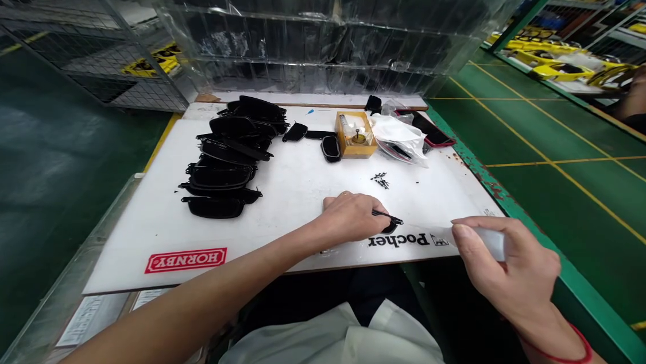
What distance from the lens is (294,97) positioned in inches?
18.15

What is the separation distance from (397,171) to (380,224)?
7.12 inches

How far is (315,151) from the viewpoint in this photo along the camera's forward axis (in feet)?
1.169

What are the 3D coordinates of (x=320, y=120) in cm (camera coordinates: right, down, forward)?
(-0.5, -19.1, 41.5)

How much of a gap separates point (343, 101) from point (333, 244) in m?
0.476

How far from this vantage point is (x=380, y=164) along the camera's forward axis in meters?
0.350

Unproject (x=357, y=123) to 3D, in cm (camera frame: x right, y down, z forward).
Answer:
(7.2, -16.0, 36.2)

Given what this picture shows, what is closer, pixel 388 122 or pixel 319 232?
pixel 319 232

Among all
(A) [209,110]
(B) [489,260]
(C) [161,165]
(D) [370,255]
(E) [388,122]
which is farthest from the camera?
(A) [209,110]

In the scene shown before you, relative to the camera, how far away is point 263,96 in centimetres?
45.4

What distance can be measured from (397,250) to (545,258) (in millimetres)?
148

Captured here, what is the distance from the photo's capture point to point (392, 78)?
0.449 metres

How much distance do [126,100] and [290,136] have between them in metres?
1.741

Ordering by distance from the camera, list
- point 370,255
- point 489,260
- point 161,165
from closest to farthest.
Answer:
point 489,260
point 370,255
point 161,165

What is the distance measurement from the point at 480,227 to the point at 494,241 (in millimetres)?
16

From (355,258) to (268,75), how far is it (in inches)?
21.15

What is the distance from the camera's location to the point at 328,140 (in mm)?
365

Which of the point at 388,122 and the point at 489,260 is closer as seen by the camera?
the point at 489,260

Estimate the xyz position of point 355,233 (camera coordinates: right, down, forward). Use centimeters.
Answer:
(3.4, 7.0, 18.4)

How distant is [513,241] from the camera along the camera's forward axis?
14.8cm

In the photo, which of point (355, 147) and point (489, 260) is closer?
point (489, 260)

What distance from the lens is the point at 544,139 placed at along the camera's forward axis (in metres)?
0.486

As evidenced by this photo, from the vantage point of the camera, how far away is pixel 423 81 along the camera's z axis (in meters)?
0.470
